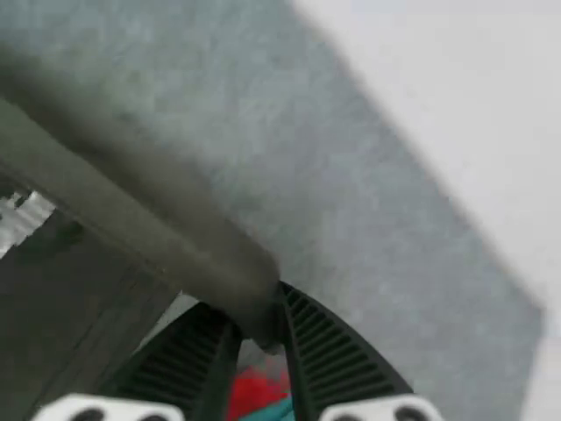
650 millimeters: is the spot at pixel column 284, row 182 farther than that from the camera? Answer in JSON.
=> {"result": false}
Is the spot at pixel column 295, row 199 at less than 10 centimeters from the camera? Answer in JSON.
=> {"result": false}
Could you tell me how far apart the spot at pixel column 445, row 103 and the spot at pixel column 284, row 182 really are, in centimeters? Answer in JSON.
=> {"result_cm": 17.3}
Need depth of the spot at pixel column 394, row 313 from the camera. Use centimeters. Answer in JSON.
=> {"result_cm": 33.1}
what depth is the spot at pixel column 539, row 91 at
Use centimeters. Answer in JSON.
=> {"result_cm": 34.6}
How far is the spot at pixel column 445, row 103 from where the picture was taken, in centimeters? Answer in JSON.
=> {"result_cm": 34.5}
